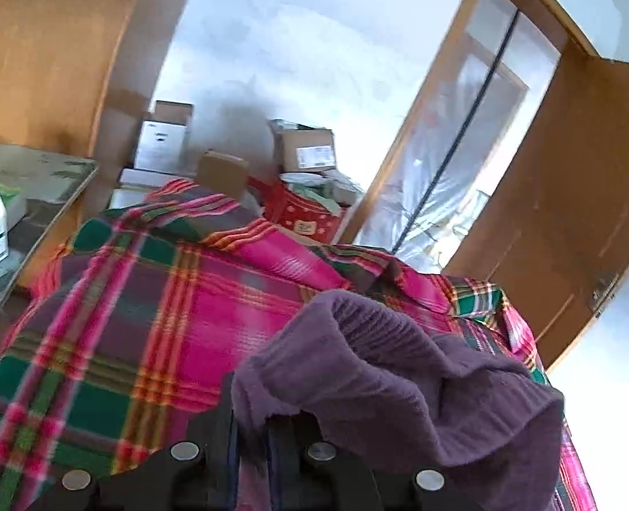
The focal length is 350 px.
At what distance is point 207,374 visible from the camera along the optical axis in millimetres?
245

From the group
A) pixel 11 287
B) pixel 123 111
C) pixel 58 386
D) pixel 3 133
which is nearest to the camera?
pixel 58 386

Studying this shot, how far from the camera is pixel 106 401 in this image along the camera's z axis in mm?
183

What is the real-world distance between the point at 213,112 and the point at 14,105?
29.95 inches

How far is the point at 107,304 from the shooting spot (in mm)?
246

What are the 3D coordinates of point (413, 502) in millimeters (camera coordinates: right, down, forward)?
(24, 52, 61)

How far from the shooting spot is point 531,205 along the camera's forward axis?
1.541 m

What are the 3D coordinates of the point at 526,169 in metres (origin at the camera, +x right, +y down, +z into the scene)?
(1.186, -0.494, 1.653)

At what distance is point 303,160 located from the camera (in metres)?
1.229

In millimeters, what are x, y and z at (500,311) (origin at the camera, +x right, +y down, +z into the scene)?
(341, 91, 569)

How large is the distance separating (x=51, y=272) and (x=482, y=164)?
205.2 cm

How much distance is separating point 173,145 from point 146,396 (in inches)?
44.00

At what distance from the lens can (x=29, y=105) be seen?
58.2cm

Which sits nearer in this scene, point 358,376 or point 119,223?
point 358,376

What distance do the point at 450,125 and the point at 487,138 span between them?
10.50 inches

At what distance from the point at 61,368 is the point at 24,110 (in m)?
0.790

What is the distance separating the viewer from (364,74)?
4.073 ft

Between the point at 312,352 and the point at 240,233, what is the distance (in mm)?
352

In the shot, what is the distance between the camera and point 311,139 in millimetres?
1238

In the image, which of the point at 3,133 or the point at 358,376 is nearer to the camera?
the point at 358,376

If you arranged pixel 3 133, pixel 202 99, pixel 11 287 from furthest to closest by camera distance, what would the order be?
pixel 202 99
pixel 3 133
pixel 11 287

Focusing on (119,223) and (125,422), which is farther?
(119,223)

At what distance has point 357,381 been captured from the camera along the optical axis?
8.7 cm
